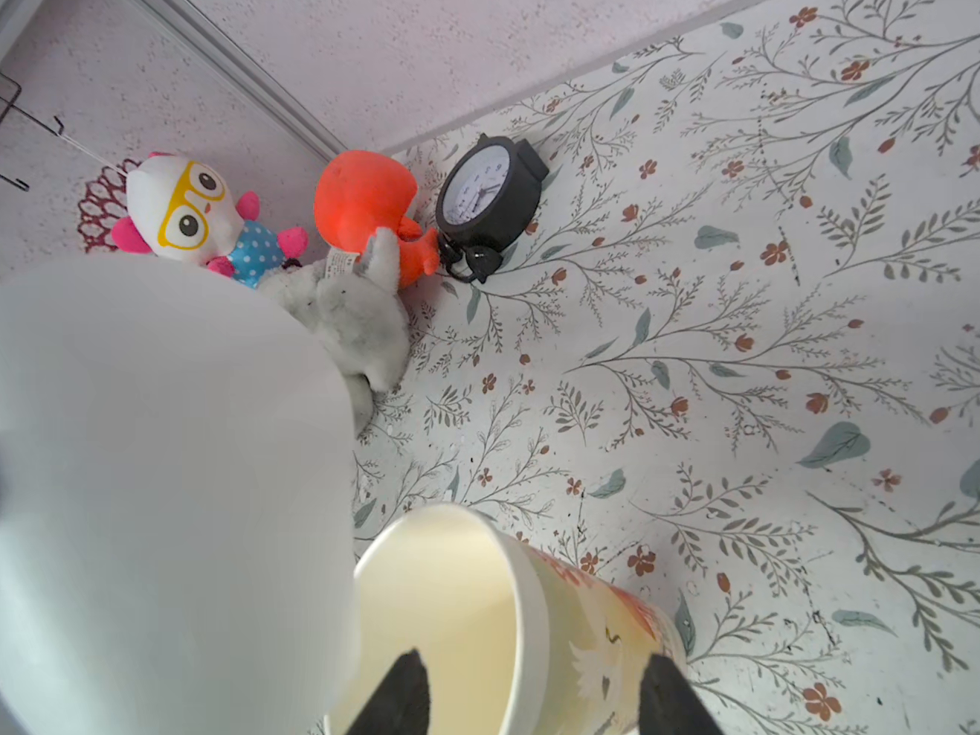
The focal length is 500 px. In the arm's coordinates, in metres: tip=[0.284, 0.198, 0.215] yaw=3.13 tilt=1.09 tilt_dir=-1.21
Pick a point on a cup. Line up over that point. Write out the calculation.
Cup: pixel (536, 642)
Where the gripper would land: (781, 698)
Gap right in the image: about -0.030 m
Gap up in the image: about 0.013 m
Image right, in the arm's axes = (cos(yaw), sin(yaw)) = (cos(3.13), sin(3.13)) = (-1.000, 0.012)
Image up, in the arm's axes = (-sin(yaw), cos(yaw)) = (-0.012, -1.000)
Move = gap right * image right + gap up * image up = -0.030 * (-1.000, 0.012) + 0.013 * (-0.012, -1.000) = (0.030, -0.013) m
New position = tip + move = (0.284, 0.198) + (0.030, -0.013) = (0.314, 0.185) m
Length of the move = sqrt(0.030^2 + (-0.013)^2) = 0.033 m
Lined up before the move (within 0.02 m)? 0.033 >= 0.02, so no
